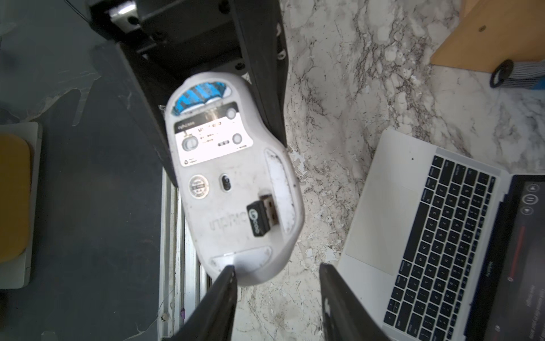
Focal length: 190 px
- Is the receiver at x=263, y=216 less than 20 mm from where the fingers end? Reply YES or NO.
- NO
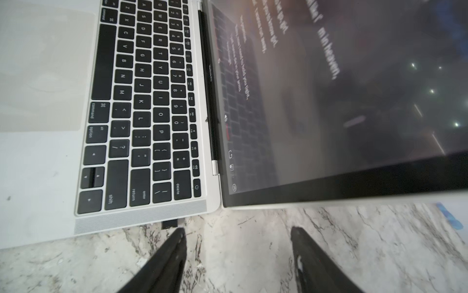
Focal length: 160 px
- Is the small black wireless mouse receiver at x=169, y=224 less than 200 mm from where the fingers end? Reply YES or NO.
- YES
